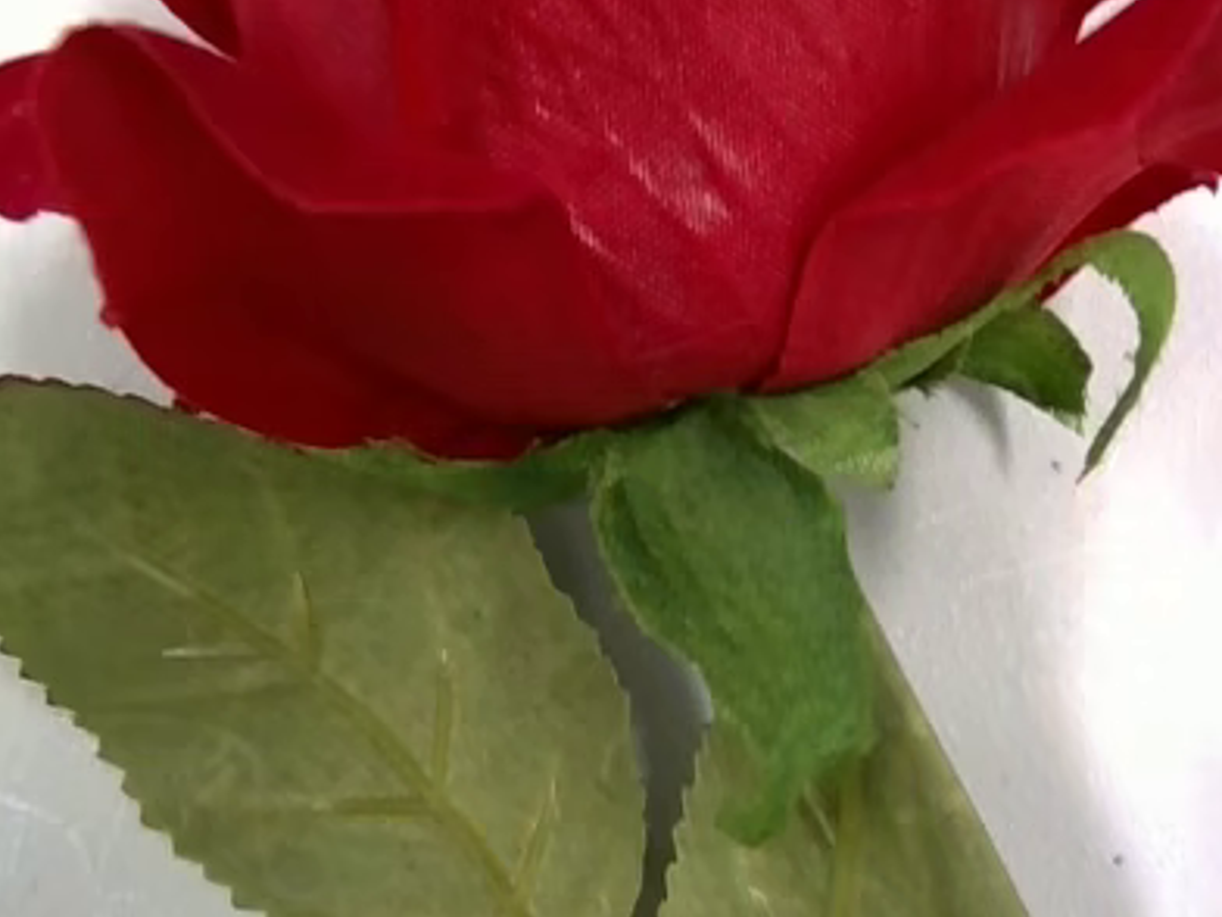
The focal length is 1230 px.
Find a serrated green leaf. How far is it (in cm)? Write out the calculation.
Position in the image: (406, 740)
Edge pixels: (234, 894), (365, 477)
Span in pixels = sqrt((365 - 234)^2 + (894 - 477)^2) = 437 px
Physical span: about 3.7 cm
Depth = focal length * physical span / span in pixels = 1230 * 3.7 / 437 = 10.4 cm
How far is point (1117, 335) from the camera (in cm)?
11.9
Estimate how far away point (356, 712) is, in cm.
10.3
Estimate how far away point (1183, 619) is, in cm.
11.5
